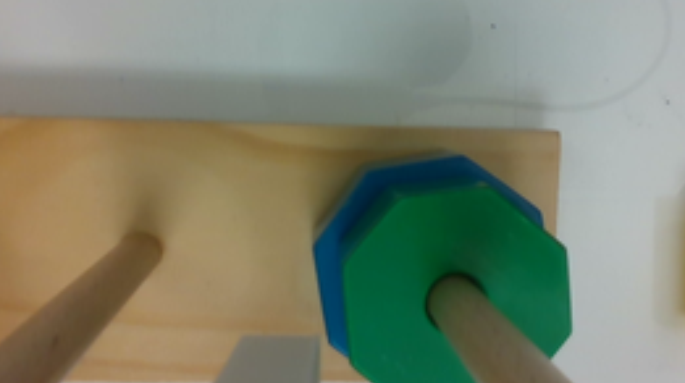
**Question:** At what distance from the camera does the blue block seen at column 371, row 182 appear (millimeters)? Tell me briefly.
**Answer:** The camera is separated from the blue block seen at column 371, row 182 by 239 millimetres.

